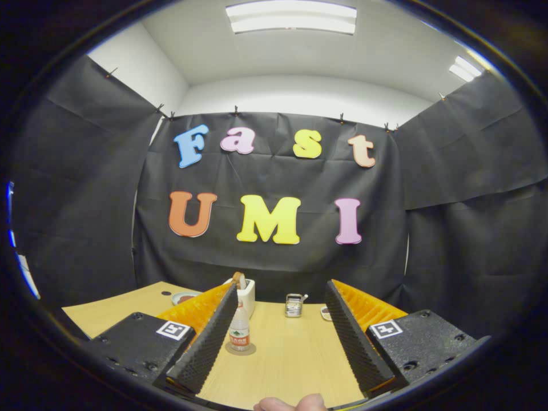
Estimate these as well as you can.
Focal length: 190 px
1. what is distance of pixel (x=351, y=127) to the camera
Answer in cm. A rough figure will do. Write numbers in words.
one hundred twenty-three centimetres
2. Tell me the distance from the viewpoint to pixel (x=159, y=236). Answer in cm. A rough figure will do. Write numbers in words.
one hundred eight centimetres
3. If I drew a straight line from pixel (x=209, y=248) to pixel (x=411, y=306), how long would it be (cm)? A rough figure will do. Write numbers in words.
one hundred twenty-nine centimetres
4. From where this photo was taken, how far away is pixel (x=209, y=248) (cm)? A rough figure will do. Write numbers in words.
one hundred four centimetres
